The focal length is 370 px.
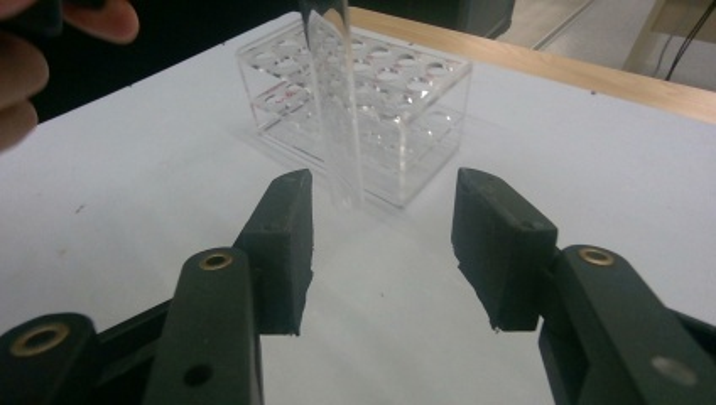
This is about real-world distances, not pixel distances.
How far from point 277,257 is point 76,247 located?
0.796 feet

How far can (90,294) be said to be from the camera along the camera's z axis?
220 millimetres

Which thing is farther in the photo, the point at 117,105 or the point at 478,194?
the point at 117,105

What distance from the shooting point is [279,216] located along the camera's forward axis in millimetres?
81

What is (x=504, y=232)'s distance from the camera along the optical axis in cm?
7.7

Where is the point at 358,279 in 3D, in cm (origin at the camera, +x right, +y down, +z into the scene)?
(0.1, 4.6, 21.8)

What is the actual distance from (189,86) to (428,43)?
0.967 feet

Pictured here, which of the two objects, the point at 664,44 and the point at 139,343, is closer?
the point at 139,343

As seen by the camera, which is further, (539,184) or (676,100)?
(676,100)

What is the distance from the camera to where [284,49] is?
278mm

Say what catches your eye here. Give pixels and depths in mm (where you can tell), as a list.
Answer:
- white tabletop [169,194]: 276 mm
- clear acrylic rack [372,93]

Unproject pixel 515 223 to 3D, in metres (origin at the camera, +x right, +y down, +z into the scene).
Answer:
(0.033, 0.004, 0.075)

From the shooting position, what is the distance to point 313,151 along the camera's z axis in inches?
11.64

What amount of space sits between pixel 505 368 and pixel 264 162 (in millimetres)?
220

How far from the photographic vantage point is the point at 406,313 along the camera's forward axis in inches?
7.93

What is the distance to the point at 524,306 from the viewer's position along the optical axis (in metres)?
0.080

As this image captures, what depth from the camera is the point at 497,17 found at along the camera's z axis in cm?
170.4

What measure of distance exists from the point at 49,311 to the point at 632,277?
278 mm
